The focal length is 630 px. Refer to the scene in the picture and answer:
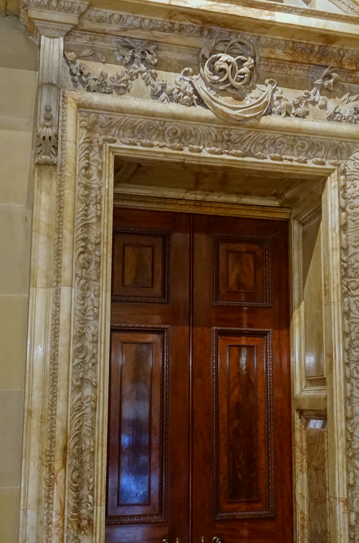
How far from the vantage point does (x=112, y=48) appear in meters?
2.82

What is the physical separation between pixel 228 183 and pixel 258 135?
407 millimetres

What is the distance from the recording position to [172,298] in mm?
3266

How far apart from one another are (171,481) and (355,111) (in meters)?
2.03

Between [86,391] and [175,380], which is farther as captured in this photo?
[175,380]

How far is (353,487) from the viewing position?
2.71m

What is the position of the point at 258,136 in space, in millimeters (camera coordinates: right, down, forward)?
(365, -619, 2886)

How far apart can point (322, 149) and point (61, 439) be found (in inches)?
69.0

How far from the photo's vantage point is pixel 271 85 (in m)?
2.92

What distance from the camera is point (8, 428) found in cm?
249

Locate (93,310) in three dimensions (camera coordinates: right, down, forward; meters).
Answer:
(-0.35, 0.16, 2.59)

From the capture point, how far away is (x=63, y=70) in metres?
2.70

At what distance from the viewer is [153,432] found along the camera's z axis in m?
3.12

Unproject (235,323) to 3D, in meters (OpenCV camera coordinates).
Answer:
(0.30, 0.28, 3.33)

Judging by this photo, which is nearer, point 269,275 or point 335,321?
point 335,321

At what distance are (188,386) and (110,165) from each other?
1.19 metres

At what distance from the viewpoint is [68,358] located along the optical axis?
98.4 inches

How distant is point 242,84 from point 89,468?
179 centimetres

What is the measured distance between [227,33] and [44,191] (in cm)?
111

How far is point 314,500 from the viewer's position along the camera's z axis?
3.03 meters

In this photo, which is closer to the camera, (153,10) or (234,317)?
(153,10)
